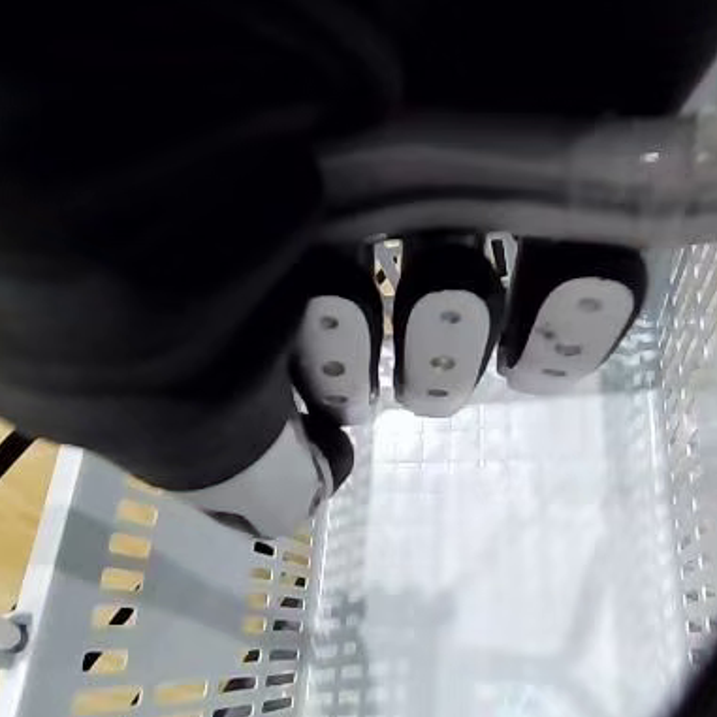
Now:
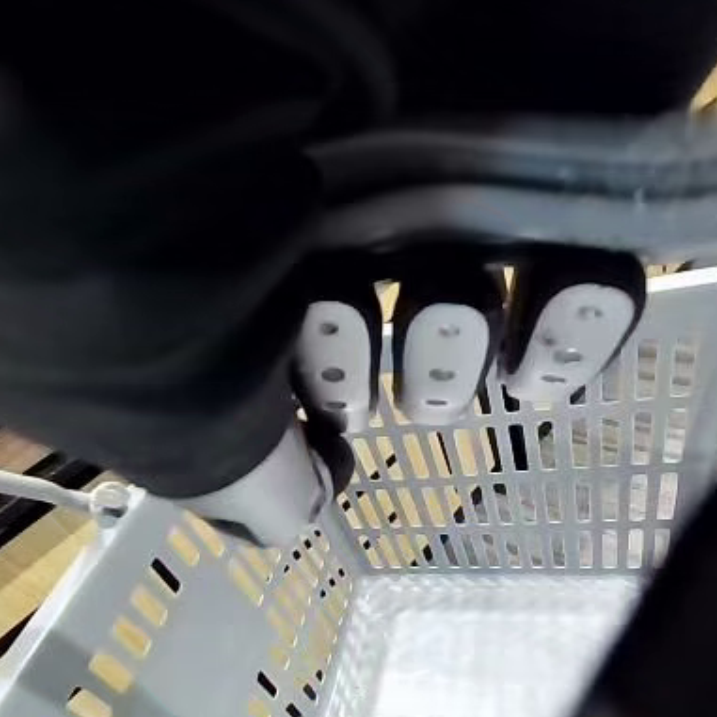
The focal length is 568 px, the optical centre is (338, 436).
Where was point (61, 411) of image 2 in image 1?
on the gripper
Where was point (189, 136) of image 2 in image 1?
on the gripper
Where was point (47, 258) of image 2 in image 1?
on the gripper
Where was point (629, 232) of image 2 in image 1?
on the gripper
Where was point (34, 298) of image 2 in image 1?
on the gripper
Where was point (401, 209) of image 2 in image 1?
on the gripper
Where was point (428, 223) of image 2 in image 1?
on the gripper
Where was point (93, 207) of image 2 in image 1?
on the gripper
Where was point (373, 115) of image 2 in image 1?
on the gripper
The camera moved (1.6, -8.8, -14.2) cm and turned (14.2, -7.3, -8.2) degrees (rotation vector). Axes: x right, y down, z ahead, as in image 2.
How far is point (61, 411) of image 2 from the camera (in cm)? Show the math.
Same point in image 1: it moves with the camera, so can't triangulate
Depth by eye ≈ 6.8 cm
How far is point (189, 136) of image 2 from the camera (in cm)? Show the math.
Same point in image 1: it moves with the camera, so can't triangulate
Depth by eye ≈ 4.8 cm
